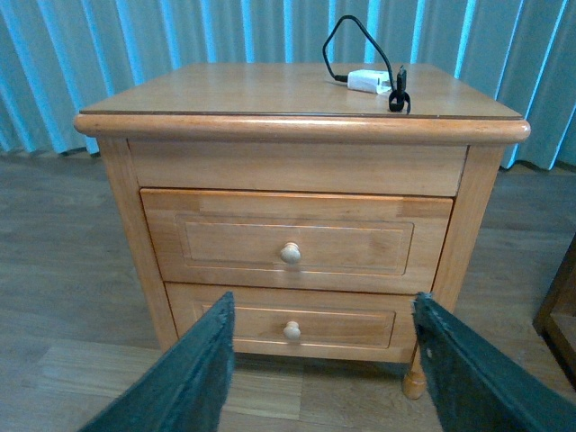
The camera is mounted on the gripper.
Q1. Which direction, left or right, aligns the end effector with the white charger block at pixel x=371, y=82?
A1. Right

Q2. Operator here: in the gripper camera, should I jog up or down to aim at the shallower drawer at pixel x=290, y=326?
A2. Down

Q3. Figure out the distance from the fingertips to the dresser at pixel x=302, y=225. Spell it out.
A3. Thirty-four centimetres

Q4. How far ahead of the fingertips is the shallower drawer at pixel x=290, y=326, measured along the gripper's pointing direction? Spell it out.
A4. Thirty centimetres

